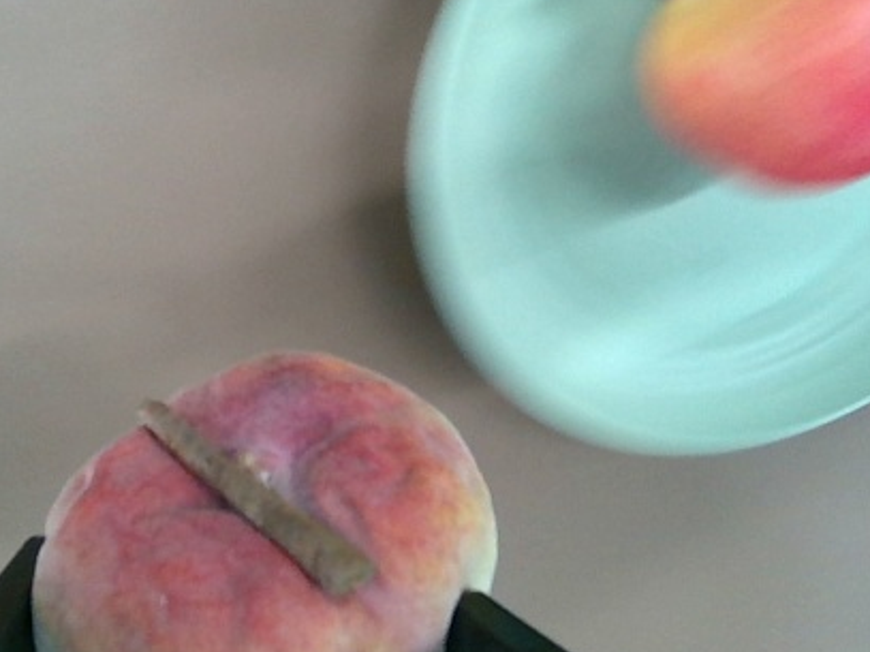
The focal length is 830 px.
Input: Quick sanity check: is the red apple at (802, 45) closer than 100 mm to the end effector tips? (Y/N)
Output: N.
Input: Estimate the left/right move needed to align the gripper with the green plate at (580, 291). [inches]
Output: 3.9 in right.
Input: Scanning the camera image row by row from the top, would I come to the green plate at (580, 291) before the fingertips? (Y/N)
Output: Y.
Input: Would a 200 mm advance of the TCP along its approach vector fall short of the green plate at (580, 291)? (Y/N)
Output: N.
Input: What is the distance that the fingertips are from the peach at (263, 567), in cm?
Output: ~5.7 cm.
